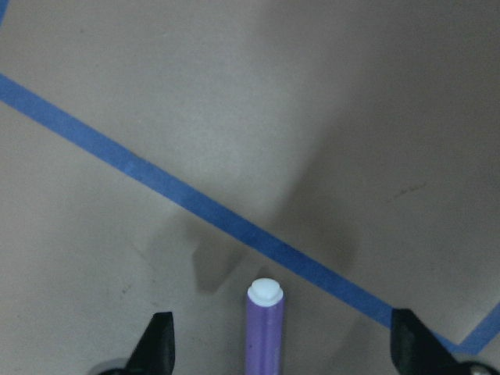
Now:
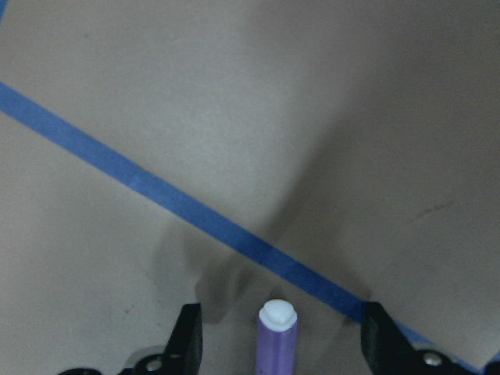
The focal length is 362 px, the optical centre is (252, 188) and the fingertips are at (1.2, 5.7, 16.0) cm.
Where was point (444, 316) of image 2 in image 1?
[423, 293]
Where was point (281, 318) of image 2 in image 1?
[268, 295]
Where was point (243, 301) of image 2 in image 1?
[234, 280]
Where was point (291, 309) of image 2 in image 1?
[277, 287]
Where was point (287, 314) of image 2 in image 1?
[273, 290]
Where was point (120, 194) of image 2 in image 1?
[116, 179]
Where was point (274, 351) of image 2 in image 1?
[262, 325]
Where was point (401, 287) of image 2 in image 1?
[381, 265]
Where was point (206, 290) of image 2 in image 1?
[199, 269]
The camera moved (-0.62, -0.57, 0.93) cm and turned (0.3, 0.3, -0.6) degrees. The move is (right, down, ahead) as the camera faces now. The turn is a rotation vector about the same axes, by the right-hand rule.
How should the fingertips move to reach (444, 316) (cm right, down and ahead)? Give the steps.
Match in image 1: (423, 293)
Lens distortion: small
Without the rotation = (423, 293) rotated by (-0.3, -0.3, 0.6) degrees = (420, 297)
Disparity in x = 420 − 444 = -24 px
Pixels from centre = 420 − 252 = 168 px
Depth = (focal length × move right − pixels from centre × move ahead) / disparity = (362 × (-0.62) − 168 × 0.93) / (-24) = (-224.44 − 156.24) / (-24) = -380.68 / (-24) = 15.9 cm
Right of the camera = (x − centre x) × depth / focal length = (444 − 252) × 15.9 / 362 = 8.4 cm
Down from the camera = (y − centre y) × depth / focal length = (316 − 188) × 15.9 / 362 = 5.6 cm
Offset = (right, down, depth) − fingertips = (8.4, 5.6, 15.9) − (1.2, 5.7, 16.0) = (7.2, -0.1, -0.1) cm
Between the fingers? no
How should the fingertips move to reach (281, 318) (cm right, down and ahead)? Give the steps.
Match in image 1: (268, 295)
Lens distortion: small
Without the rotation = (268, 295) rotated by (-0.3, -0.3, 0.6) degrees = (265, 297)
Disparity in y = 297 − 318 = -21 px
Pixels from centre = 297 − 188 = 109 px
Depth = (focal length × move down − pixels from centre × move ahead) / disparity = (362 × (-0.57) − 109 × 0.93) / (-21) = (-206.34 − 101.37) / (-21) = -307.71 / (-21) = 14.7 cm
Right of the camera = (x − centre x) × depth / focal length = (281 − 252) × 14.7 / 362 = 1.2 cm
Down from the camera = (y − centre y) × depth / focal length = (318 − 188) × 14.7 / 362 = 5.3 cm
Offset = (right, down, depth) − fingertips = (1.2, 5.3, 14.7) − (1.2, 5.7, 16.0) = (0.0, -0.4, -1.3) cm
Between the fingers? yes
